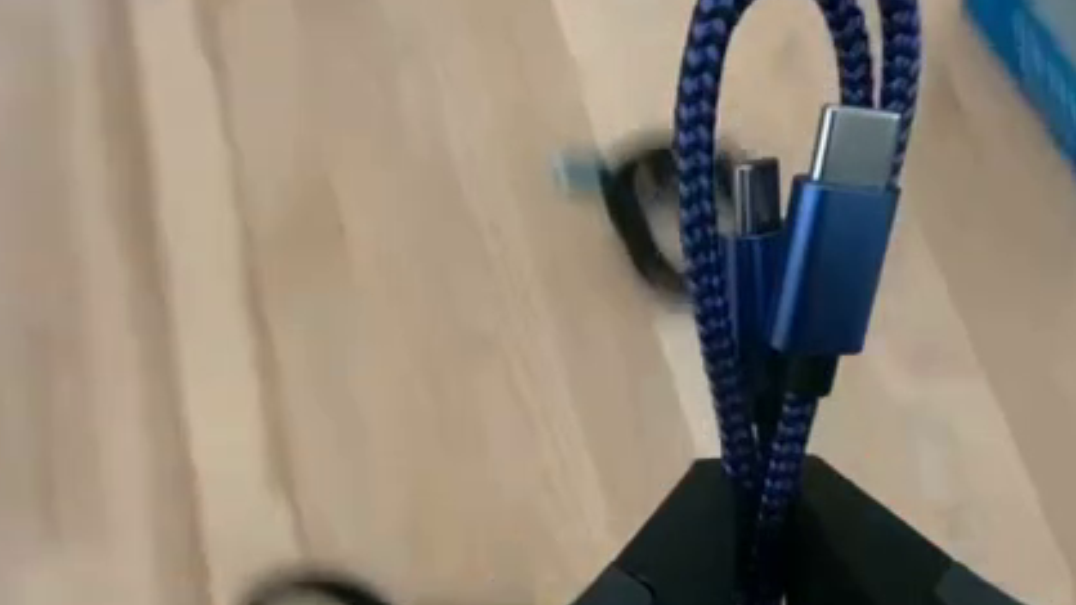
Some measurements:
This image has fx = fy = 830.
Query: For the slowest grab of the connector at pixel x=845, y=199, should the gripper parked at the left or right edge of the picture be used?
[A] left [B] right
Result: [A]
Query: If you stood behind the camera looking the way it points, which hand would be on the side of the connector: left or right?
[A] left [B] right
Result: [B]
